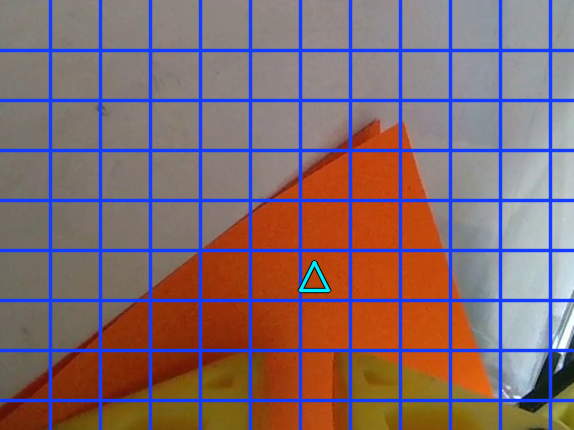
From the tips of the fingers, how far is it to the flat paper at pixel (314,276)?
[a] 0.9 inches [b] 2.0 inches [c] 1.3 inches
[a]
